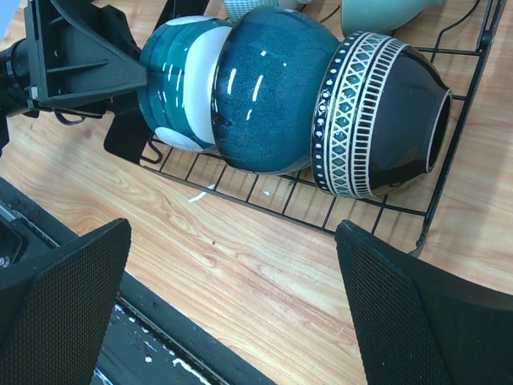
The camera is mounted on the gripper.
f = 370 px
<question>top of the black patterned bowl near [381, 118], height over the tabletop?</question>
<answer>It reaches 12.0 cm.</answer>
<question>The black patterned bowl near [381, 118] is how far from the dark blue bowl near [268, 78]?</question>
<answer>Approximately 6.8 cm.</answer>
